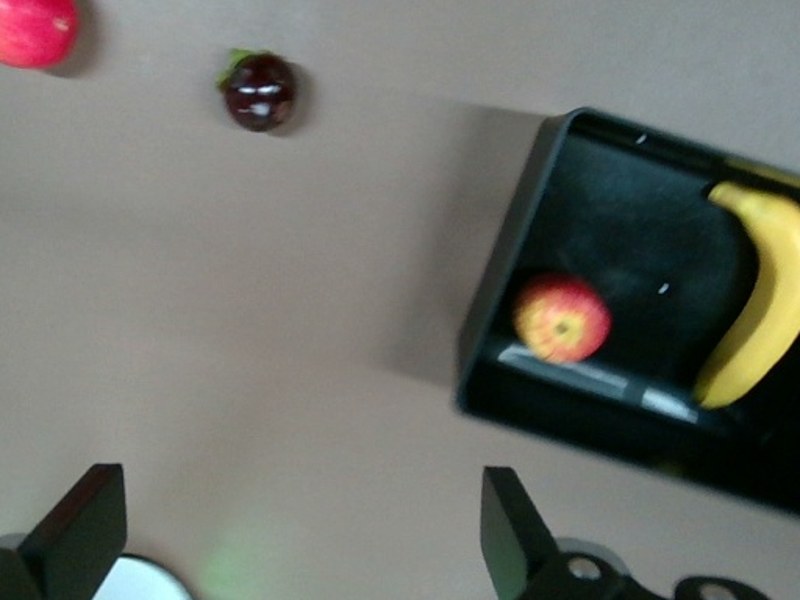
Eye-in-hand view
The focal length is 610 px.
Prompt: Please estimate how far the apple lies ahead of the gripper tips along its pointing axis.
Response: 31.0 cm

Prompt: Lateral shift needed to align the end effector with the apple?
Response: 18.3 cm right

